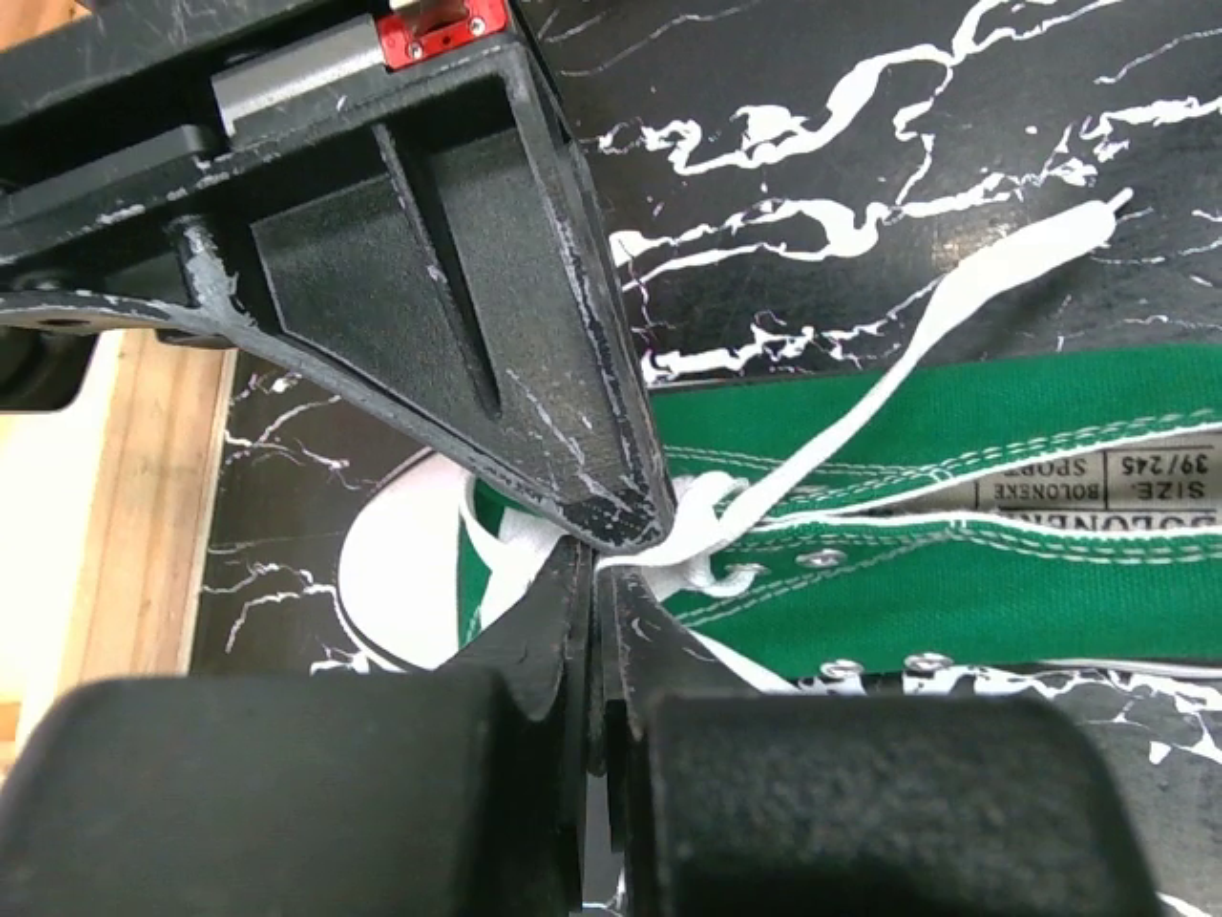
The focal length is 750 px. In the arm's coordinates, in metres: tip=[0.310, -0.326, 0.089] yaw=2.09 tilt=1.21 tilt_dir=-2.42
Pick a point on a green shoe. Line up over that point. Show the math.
Green shoe: at (993, 564)
Spot straight below the gripper: (728, 600)
Offset right in the image ≈ 0.069 m
Offset up in the image ≈ -0.002 m
Image right, in the arm's axes = (cos(yaw), sin(yaw)) = (cos(2.09), sin(2.09)) = (-0.496, 0.868)
Image up, in the arm's axes = (-sin(yaw), cos(yaw)) = (-0.868, -0.496)
Move = offset right · image right + offset up · image up = 0.069 · (-0.496, 0.868) + (-0.002) · (-0.868, -0.496) = (-0.032, 0.061) m
Target = tip + move = (0.310, -0.326) + (-0.032, 0.061) = (0.278, -0.265) m
Distance to move = √((-0.032)² + 0.061²) = 0.069 m
Lined up before moving (within 0.02 m)? 0.069 ≥ 0.02, so no
